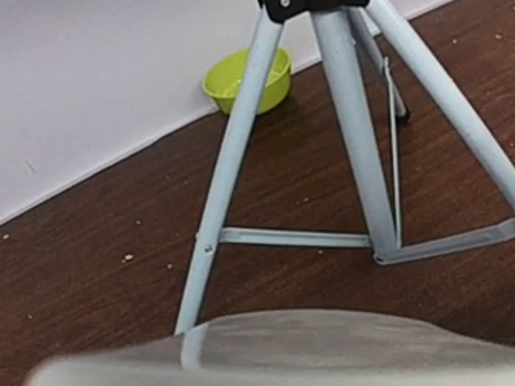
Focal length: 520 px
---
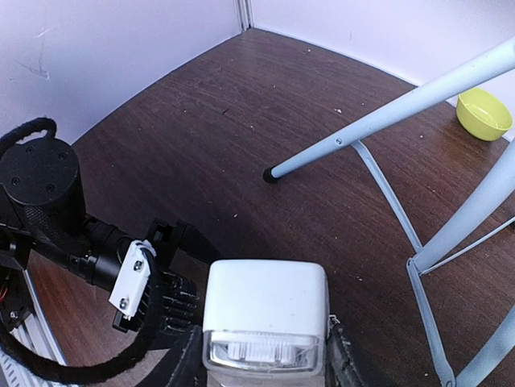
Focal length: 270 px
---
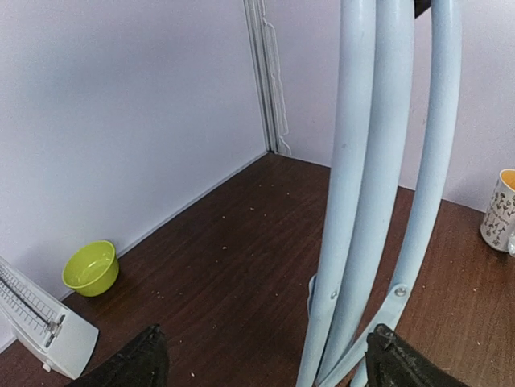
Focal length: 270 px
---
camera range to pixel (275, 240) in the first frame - 0.352 m
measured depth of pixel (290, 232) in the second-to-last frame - 0.307 m
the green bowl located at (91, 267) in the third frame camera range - 0.428 m
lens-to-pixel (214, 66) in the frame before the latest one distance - 0.526 m
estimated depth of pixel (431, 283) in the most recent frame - 0.332 m
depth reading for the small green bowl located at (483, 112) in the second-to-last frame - 0.364 m
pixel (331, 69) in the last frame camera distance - 0.564 m
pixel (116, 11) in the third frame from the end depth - 0.584 m
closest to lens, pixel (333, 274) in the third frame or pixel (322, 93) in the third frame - pixel (333, 274) in the third frame
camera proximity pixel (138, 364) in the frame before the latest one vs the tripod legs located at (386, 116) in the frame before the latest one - the tripod legs located at (386, 116) in the frame before the latest one
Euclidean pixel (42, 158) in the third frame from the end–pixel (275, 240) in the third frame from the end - 0.426 m
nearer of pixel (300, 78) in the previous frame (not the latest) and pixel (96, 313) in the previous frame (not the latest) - pixel (96, 313) in the previous frame (not the latest)
